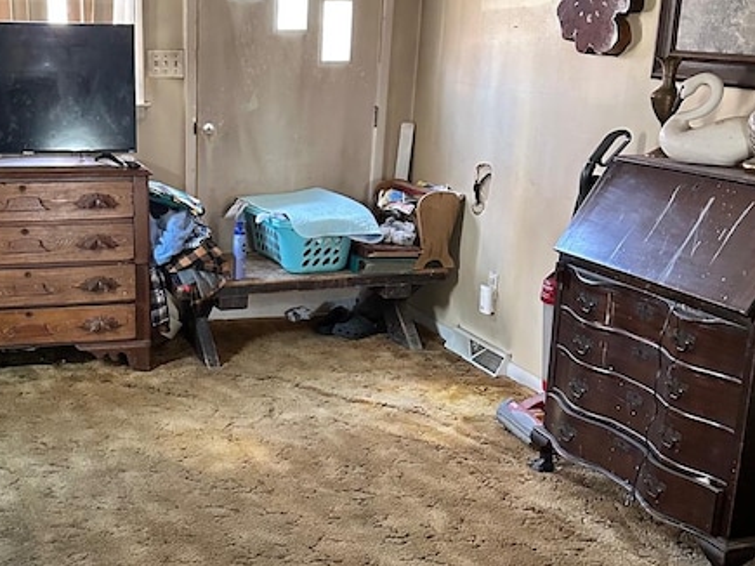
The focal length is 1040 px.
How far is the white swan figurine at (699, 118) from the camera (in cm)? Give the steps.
Edges: (707, 72), (707, 167)
True size ~ 26.1 cm
Apparent size = 167 - 72 = 95 px
Distance from the camera = focal length * true size / apparent size = 1040 * 26.1 / 95 = 285.7 cm
